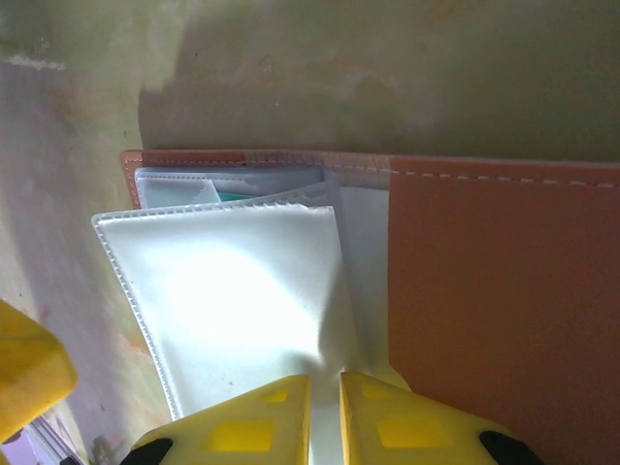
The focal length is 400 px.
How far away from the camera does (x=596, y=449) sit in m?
0.064

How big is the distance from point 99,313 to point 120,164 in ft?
0.344

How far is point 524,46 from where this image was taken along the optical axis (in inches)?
2.27

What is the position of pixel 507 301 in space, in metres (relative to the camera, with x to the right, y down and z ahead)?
(0.033, 0.012, 0.066)

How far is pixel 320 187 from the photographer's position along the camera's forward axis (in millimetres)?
83

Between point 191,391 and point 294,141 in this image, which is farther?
point 191,391

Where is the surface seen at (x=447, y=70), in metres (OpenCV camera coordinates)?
(0.023, -0.027, 0.066)

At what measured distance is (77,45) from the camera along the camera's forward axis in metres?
0.143

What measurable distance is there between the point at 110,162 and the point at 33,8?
0.219ft

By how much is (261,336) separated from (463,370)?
5.0 centimetres

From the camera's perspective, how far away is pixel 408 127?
0.240 ft

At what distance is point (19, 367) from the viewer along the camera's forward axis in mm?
100

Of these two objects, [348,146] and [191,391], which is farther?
[191,391]

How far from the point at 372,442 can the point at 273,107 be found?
0.071 metres

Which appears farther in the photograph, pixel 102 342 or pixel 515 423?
pixel 102 342

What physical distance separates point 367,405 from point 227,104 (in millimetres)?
77

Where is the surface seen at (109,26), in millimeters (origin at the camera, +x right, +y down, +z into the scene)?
(-63, -64, 126)

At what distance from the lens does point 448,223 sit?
0.226ft

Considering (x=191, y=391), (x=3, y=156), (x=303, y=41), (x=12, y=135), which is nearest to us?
(x=303, y=41)

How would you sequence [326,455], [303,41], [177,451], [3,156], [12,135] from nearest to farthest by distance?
[177,451] < [303,41] < [326,455] < [12,135] < [3,156]

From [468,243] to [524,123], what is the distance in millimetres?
21

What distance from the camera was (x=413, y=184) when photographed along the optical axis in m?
0.071

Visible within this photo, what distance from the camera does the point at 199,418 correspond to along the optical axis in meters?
0.070
